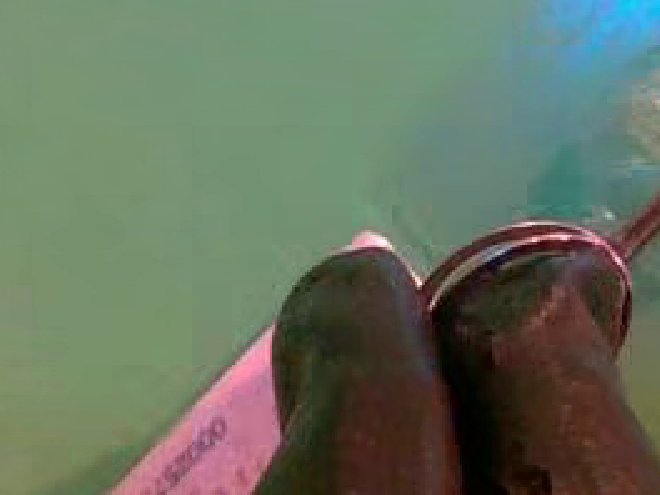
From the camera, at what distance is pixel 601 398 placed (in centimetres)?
7.4

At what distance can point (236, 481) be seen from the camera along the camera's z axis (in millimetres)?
103

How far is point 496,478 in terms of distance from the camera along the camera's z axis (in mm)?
68

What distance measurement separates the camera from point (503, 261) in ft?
0.314

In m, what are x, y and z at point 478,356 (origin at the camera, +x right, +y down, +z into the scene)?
(0.012, 0.009, 0.082)

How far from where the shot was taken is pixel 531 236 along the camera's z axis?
0.096 metres

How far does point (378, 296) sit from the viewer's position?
0.094 m

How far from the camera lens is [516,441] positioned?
69mm

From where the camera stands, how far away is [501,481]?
6.7 cm

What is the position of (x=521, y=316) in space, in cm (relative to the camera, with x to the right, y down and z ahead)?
(1.6, 0.6, 8.6)
